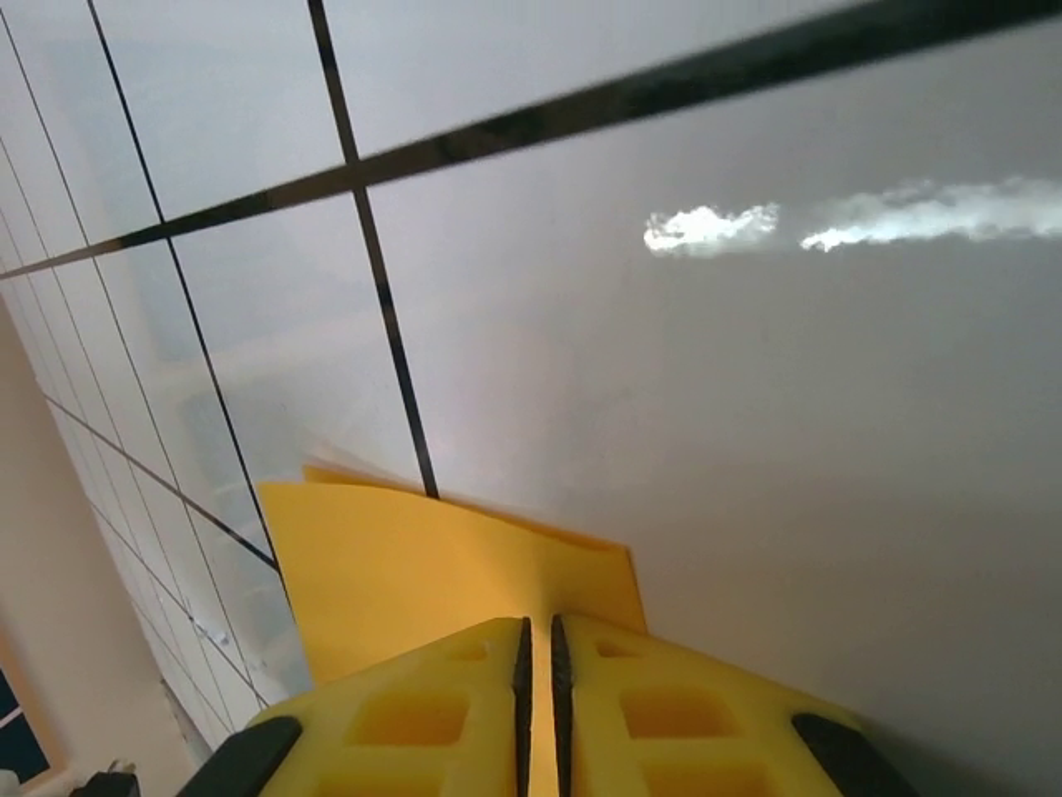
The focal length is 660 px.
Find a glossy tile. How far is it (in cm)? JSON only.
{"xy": [282, 289], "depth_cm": 12.5}
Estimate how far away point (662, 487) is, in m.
0.07
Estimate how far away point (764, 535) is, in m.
0.06
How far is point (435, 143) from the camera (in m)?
0.08
